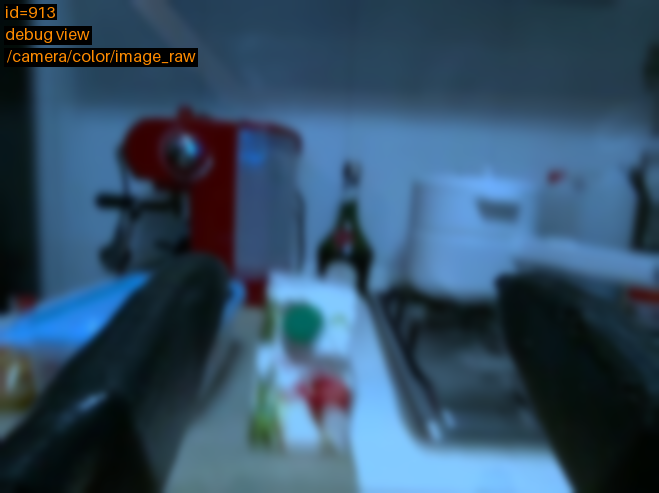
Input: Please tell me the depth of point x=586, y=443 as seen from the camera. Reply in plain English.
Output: 6.8cm or so.
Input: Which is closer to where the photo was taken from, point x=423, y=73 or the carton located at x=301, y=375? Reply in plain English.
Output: Should be the carton located at x=301, y=375.
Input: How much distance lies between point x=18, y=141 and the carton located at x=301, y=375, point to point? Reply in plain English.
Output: Straight line: 77.6cm.
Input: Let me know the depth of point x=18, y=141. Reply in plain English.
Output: Maybe 76.0cm.
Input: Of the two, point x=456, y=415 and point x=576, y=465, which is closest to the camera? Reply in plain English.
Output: Closer: point x=576, y=465
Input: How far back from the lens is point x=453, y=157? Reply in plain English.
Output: Depth: 83.8cm.
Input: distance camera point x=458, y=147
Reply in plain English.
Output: That's 83.7cm.
